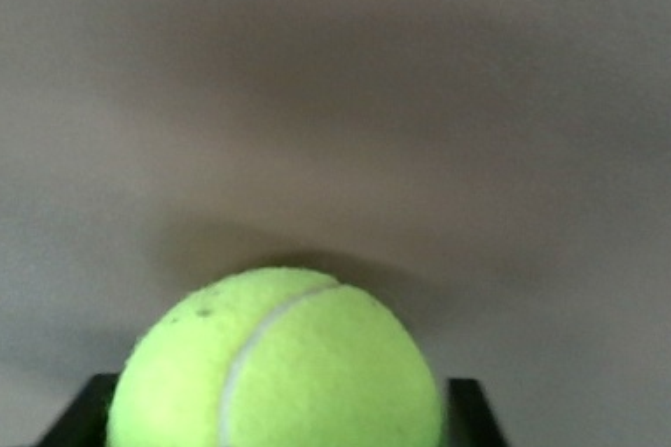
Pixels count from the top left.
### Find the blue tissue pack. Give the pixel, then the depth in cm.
This photo doesn't show any blue tissue pack.

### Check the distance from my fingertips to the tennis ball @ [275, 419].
5.5 cm

